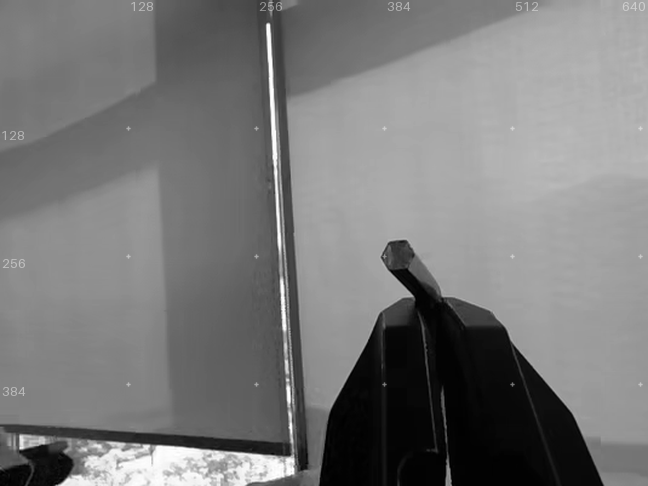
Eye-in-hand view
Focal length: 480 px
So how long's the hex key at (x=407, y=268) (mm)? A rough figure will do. 14 mm.
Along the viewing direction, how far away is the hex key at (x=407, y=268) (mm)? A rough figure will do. 81 mm.
